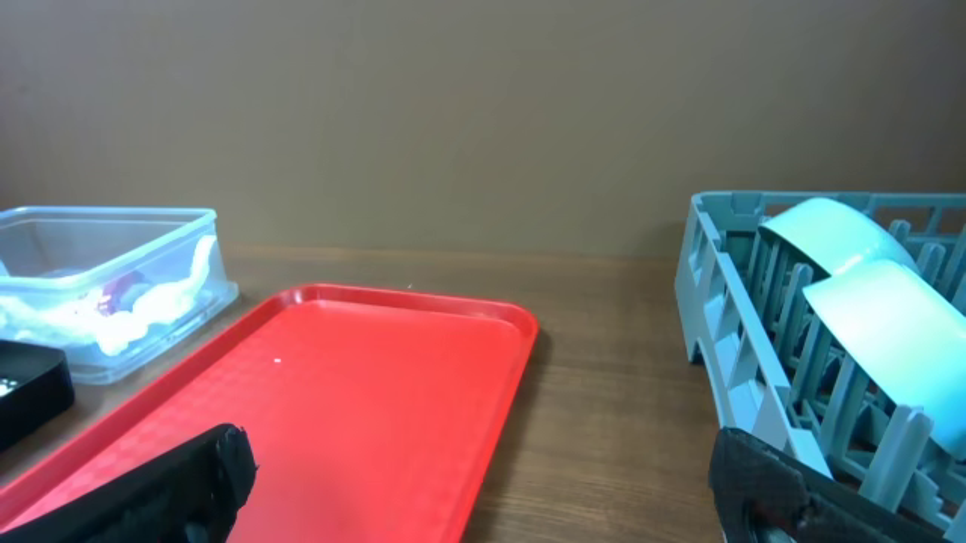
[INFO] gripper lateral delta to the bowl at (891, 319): Right: 0.216 m
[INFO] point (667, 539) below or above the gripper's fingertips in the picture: Below
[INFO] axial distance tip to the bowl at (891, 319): 0.151 m
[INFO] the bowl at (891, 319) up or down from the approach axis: Down
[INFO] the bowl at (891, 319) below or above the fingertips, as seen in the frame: Above
